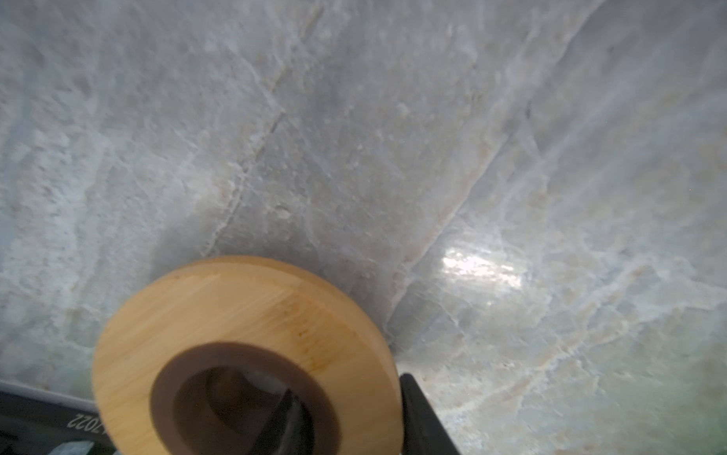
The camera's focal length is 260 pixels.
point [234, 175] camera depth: 81 millimeters
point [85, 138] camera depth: 79 millimeters
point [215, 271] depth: 68 millimeters
